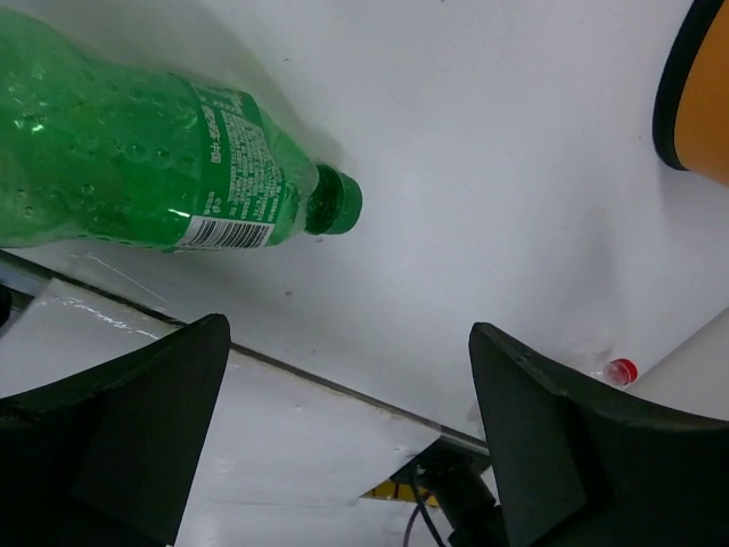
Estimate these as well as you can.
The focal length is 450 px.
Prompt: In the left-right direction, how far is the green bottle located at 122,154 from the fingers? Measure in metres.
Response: 0.060 left

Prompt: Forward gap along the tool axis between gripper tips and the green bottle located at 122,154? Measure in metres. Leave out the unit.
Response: 0.021

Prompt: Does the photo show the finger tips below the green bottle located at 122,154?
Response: yes

